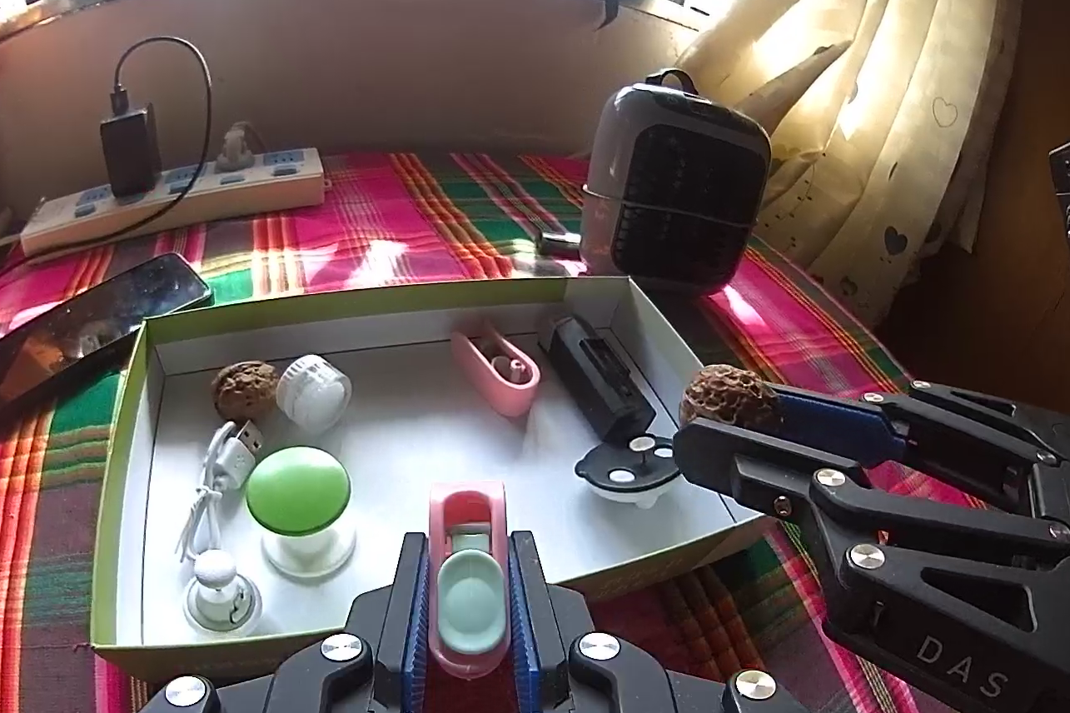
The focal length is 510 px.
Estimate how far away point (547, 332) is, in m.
0.254
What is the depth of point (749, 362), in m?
0.285
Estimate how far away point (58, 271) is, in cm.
27.7
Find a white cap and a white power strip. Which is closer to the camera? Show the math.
White cap: at (315, 390), depth: about 19.1 cm
White power strip: at (282, 179), depth: about 33.3 cm
Depths: 19.1 < 33.3
Answer: white cap
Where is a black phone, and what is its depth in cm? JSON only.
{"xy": [74, 341], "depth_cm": 21.3}
